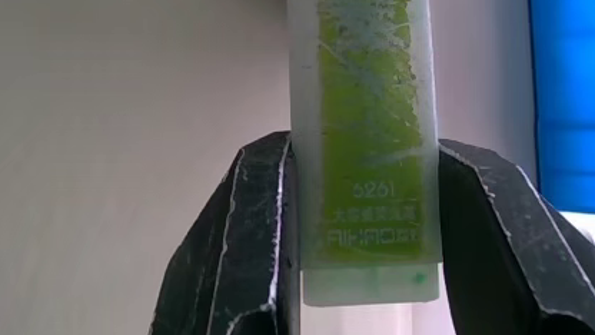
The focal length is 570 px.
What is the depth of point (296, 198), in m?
0.088
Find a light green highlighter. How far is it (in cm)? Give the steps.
Pixel: (361, 49)
Endpoints: (291, 27), (428, 22)
Span in pixels = √((428 - 291)² + (27 - 22)²) = 137 px
Actual span ≈ 2.3 cm
Depth = focal length · actual span / span in pixels = 570 · 2.3 / 137 = 9.6 cm
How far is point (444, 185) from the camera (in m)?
0.088
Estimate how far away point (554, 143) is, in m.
0.473
